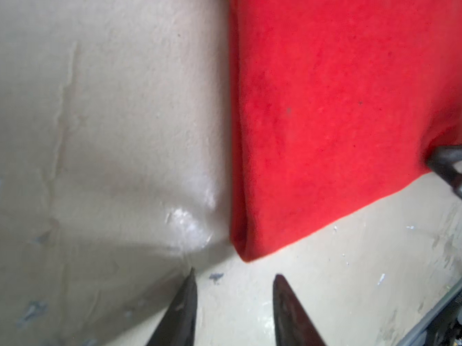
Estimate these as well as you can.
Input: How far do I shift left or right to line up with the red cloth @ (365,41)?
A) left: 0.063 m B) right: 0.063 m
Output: B
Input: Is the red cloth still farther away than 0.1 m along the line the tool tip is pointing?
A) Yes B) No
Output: B
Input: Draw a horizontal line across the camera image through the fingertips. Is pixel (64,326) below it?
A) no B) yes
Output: B
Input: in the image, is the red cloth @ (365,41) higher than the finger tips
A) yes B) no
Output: A
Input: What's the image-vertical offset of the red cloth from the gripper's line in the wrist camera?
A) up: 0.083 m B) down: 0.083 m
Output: A
